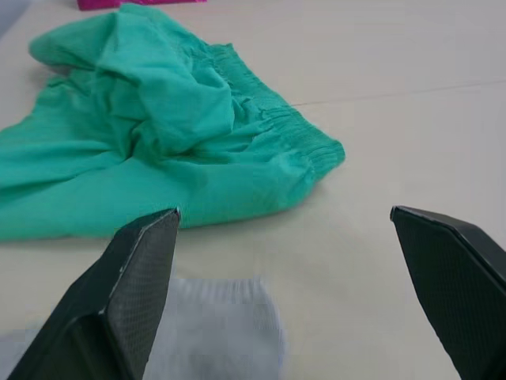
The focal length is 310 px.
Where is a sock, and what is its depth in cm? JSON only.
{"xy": [214, 333], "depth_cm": 15.0}
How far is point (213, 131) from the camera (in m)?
0.236
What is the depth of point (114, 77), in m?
0.250
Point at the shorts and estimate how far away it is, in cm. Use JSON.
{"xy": [159, 134], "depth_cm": 23.0}
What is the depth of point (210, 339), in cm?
14.8
